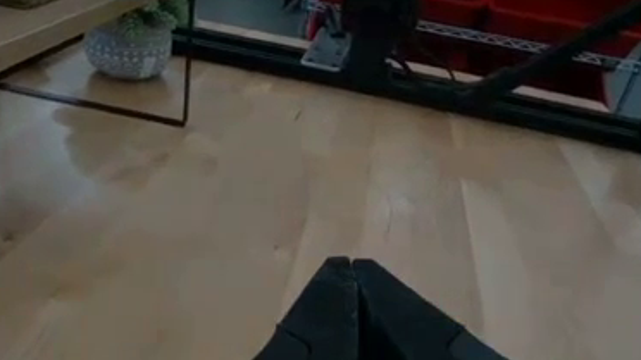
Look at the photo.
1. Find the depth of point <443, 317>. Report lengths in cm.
8.0
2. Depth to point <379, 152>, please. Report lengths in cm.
56.7
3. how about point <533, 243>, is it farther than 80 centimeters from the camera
no
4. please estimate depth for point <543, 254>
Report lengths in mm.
453
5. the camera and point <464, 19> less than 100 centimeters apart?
no
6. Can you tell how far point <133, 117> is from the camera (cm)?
53.9
